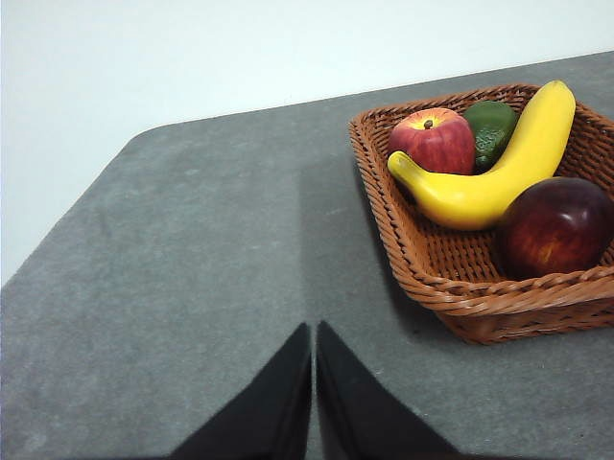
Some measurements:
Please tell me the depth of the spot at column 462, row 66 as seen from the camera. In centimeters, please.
68.7 centimeters.
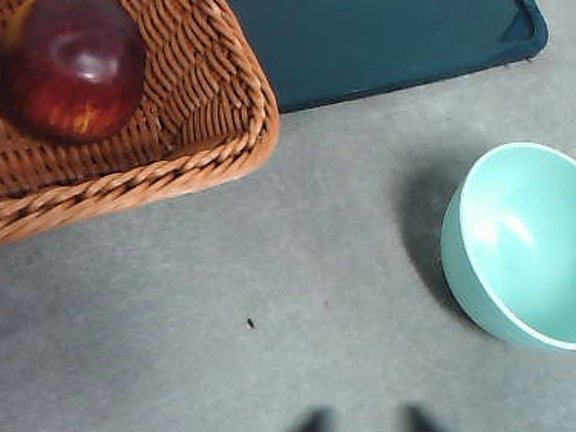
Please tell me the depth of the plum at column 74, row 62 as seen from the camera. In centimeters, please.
29.1 centimeters.
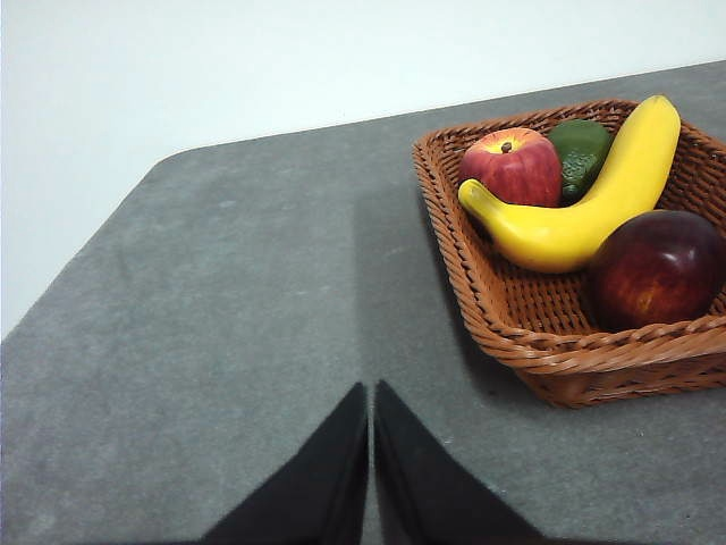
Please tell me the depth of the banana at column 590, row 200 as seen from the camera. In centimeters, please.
31.8 centimeters.
